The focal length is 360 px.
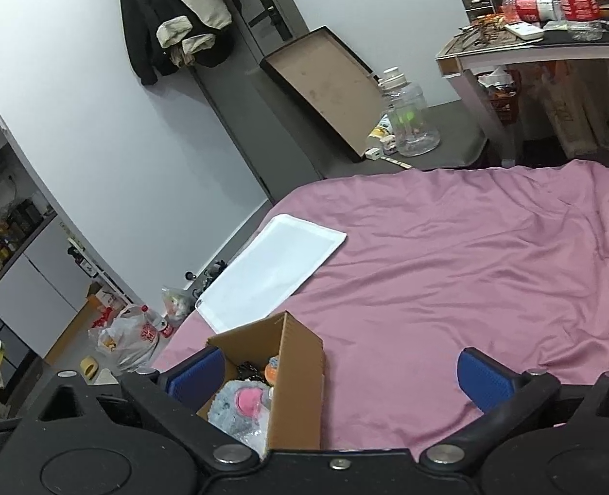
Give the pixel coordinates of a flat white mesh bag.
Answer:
[269,276]

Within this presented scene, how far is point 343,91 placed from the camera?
1.049m

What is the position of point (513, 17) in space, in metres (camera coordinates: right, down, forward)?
(0.416, -0.487, 0.548)

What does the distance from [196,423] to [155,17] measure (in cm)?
152.1

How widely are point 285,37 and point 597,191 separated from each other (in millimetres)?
1177

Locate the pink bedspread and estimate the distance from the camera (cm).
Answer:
(475, 253), 47.0 cm

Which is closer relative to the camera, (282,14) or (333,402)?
(333,402)

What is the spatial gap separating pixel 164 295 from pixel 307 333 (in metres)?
1.229

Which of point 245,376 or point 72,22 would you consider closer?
point 245,376

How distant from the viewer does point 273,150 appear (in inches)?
68.39

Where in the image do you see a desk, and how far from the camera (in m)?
(573,45), 0.381 m

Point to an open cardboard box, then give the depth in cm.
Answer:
(298, 379), 38.8 cm

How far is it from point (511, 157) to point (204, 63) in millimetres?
1247

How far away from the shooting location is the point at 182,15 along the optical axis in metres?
1.120

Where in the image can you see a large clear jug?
(408,121)

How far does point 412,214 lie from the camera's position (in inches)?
24.53

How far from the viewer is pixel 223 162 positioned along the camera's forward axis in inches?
71.54

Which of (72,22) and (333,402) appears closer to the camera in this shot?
(333,402)

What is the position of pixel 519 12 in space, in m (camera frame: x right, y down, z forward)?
(0.426, -0.496, 0.534)

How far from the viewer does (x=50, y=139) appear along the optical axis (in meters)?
1.192

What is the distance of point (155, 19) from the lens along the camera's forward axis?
112.8 centimetres

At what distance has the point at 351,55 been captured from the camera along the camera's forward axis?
110.2cm
